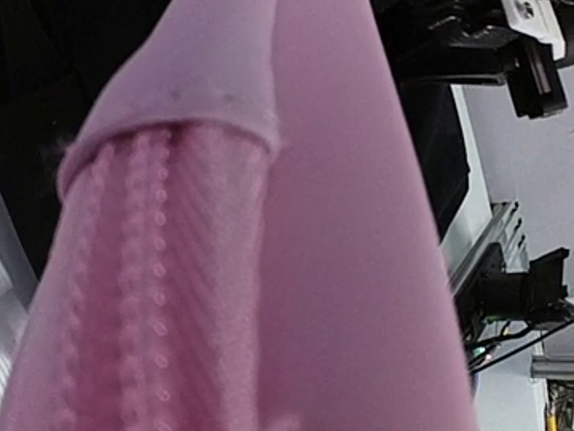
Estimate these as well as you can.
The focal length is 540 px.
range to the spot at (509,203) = 79 centimetres
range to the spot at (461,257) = 69 centimetres
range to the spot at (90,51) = 23 centimetres
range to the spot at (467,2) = 18 centimetres
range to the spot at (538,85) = 25 centimetres
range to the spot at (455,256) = 66 centimetres
